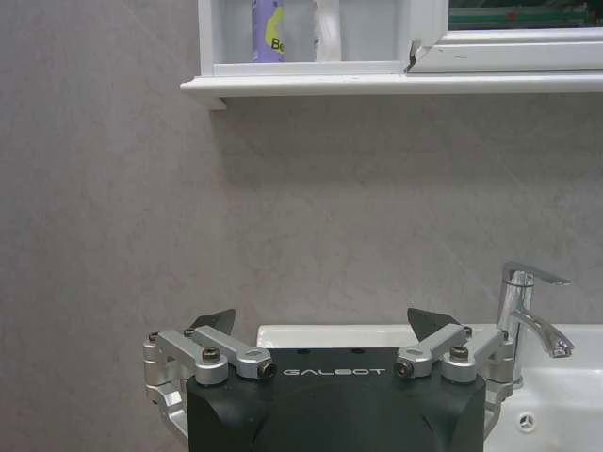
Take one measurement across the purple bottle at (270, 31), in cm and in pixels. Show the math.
True size ≈ 3.9 cm
Opposite edges: (253, 31), (282, 31)
Size in the image = 282 - 253 = 29 px
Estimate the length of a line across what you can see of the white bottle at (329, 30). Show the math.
True size ≈ 3.8 cm
Opposite edges: (315, 31), (340, 30)
Size in the image = √((340 - 315)² + (31 - 30)²) = 25 px
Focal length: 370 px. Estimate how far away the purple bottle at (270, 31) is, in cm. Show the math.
Depth = focal length · true size / size in the image = 370 · 3.9 / 29 = 49.8 cm
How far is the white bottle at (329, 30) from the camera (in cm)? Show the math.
Depth = focal length · true size / size in the image = 370 · 3.8 / 25 = 56.2 cm
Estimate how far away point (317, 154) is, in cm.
60.9
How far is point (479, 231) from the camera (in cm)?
61.8
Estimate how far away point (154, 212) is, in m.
0.636
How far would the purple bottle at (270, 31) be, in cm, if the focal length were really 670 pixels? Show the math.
Depth = focal length · true size / size in the image = 670 · 3.9 / 29 = 90.1 cm
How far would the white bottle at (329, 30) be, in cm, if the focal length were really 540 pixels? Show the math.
Depth = focal length · true size / size in the image = 540 · 3.8 / 25 = 82.1 cm
